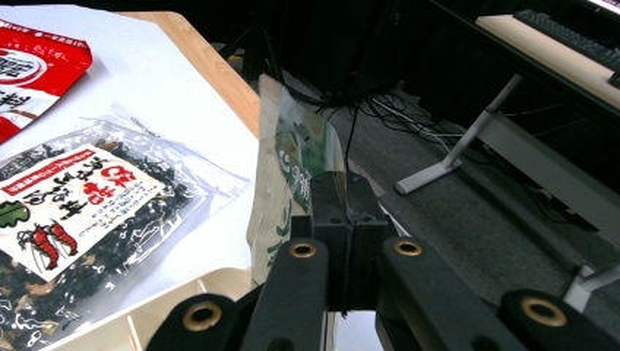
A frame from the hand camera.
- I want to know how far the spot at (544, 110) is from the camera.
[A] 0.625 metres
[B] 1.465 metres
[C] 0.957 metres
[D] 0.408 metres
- [B]
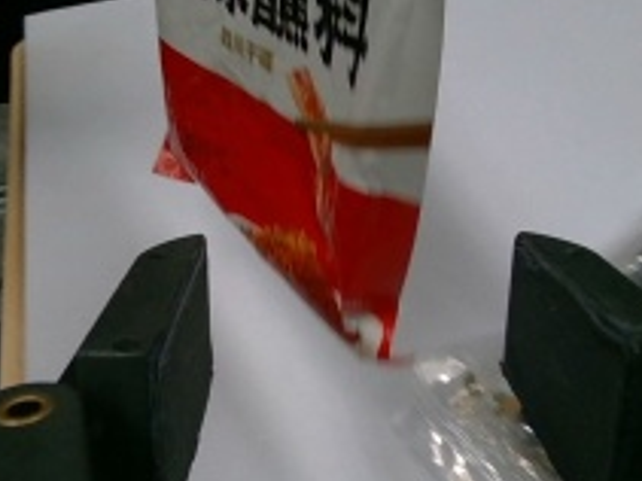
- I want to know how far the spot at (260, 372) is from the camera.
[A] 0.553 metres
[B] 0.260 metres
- [B]
